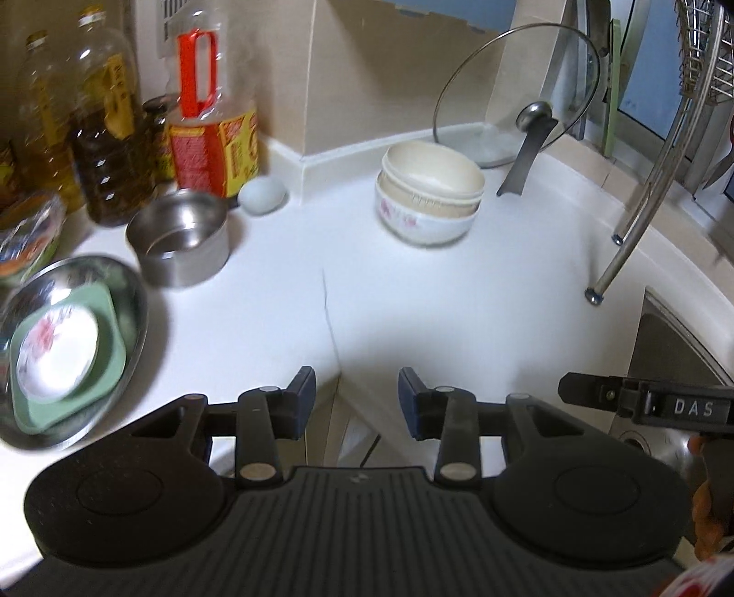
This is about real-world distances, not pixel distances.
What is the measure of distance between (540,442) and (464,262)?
346 mm

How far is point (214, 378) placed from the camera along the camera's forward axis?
25.2 centimetres

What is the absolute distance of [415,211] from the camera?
1.091ft

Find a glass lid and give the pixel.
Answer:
(518, 92)

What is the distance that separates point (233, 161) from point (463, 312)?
30.7 centimetres

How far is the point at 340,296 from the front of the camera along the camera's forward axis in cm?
33.0

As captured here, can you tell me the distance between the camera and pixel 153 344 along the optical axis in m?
0.262

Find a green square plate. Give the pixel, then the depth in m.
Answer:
[107, 367], 0.229 m

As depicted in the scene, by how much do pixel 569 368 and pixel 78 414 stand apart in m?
0.463

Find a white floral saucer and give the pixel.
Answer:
[57,353]

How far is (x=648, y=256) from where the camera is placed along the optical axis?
19.60 inches

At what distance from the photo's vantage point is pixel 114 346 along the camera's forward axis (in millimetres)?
240

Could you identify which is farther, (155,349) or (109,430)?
(155,349)

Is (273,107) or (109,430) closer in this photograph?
(109,430)

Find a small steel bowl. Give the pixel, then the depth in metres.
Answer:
(181, 239), 0.358 metres

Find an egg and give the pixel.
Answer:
(264, 195)

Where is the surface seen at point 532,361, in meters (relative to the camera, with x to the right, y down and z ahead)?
(0.172, 0.073, 0.304)

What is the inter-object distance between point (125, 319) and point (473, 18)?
1.692 ft

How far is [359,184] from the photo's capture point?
0.477 metres

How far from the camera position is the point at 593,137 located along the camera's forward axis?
0.552 metres

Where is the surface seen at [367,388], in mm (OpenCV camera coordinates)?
(6, 81, 266)

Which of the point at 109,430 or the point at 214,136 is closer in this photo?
the point at 109,430

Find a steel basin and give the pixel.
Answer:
[133, 294]
